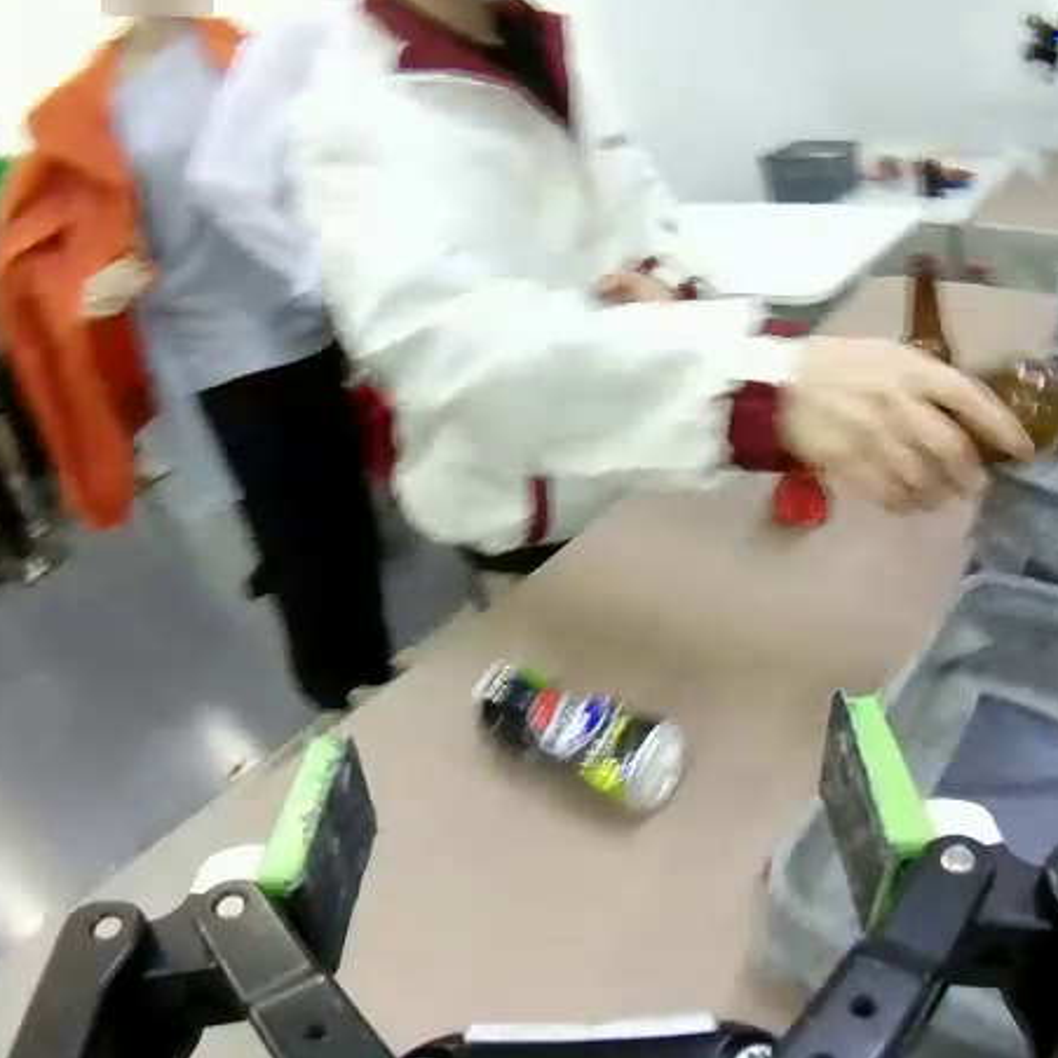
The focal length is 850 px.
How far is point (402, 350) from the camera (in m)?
0.600
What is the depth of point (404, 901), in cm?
45.2
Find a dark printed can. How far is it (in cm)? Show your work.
Pixel: (625, 751)
Edges: (563, 765), (597, 695)
Size in pixels = √((597 - 563)² + (765 - 695)²) = 78 px
Physical size ≈ 4.5 cm
Distance = focal length × physical size / size in pixels = 850 × 4.5 / 78 = 49.0 cm
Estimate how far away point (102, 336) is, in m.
1.158
